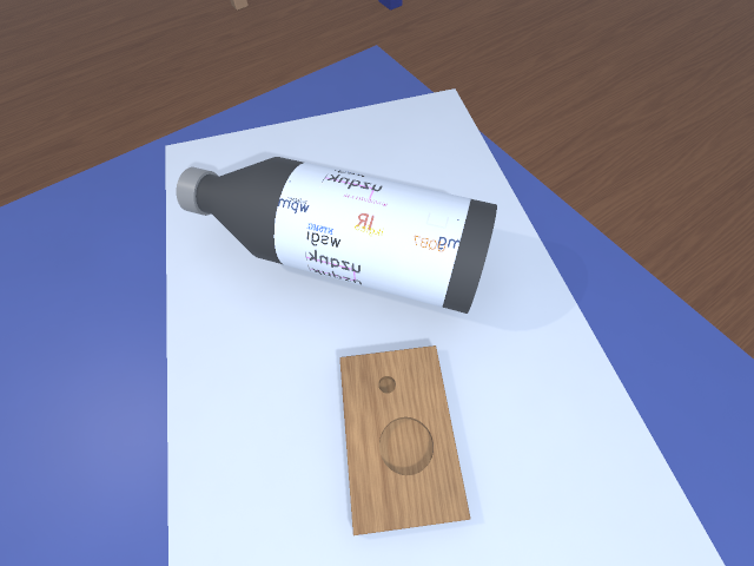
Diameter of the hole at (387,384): 10 mm
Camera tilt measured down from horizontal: 61 deg
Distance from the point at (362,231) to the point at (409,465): 127 mm
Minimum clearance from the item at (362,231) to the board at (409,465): 23 mm
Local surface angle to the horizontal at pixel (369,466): 0 deg
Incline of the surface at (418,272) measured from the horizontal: 61 deg
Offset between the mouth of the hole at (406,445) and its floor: 5 mm
